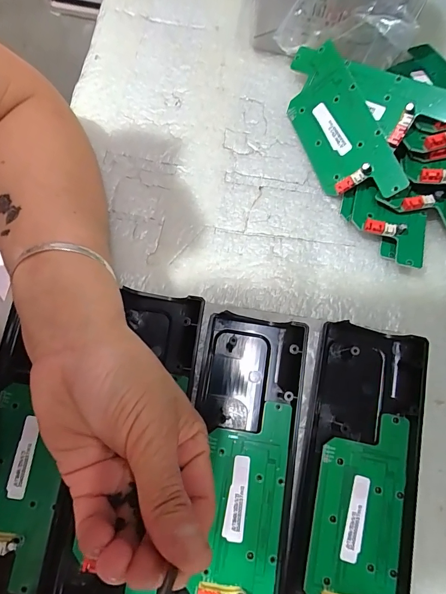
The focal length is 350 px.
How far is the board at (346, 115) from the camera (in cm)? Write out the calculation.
Endpoints: (306, 47), (387, 197)
Real span ≈ 13.7 cm
Span in the image = √((387 - 306)² + (197 - 47)²) = 170 px
Depth = focal length × real span / span in the image = 350 × 13.7 / 170 = 28.2 cm
